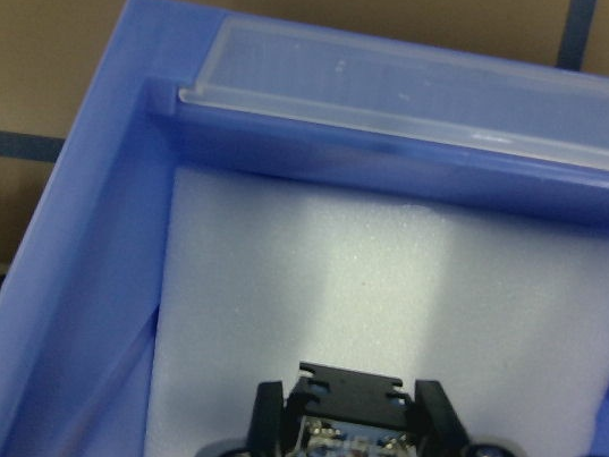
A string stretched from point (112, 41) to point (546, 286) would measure 164 millimeters.
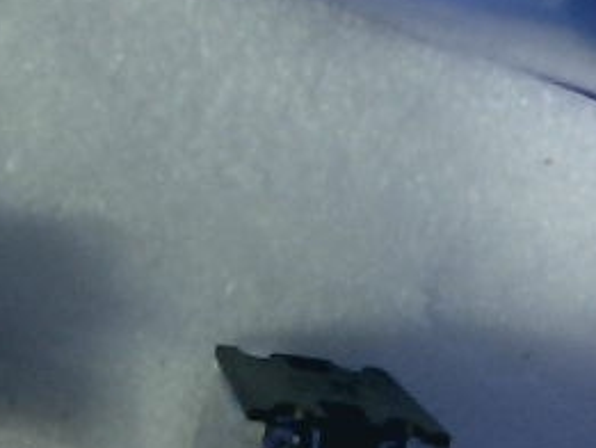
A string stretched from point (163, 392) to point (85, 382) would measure 13 millimeters.
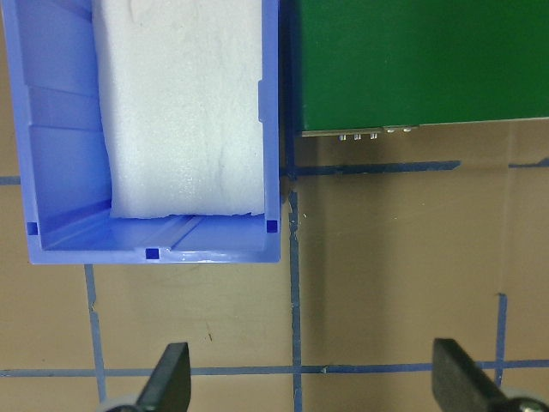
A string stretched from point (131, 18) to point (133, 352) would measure 372 millimeters.
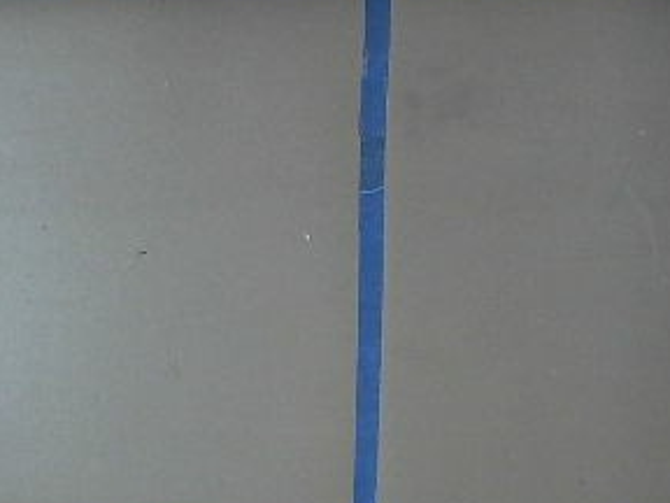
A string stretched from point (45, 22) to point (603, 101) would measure 220 millimeters.
